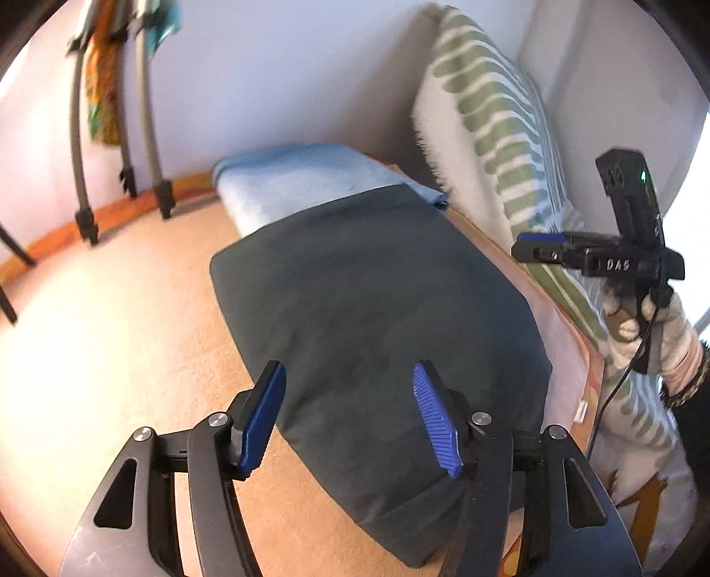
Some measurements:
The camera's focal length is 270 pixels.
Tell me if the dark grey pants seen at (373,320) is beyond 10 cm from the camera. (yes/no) yes
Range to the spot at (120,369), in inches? Maybe 6.0 in.
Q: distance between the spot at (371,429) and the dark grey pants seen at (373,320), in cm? About 8.2 cm.
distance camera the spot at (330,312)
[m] It's roughly 0.204 m from the lens.
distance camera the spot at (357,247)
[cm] Around 23.0 cm.
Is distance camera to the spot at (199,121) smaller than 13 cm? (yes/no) no
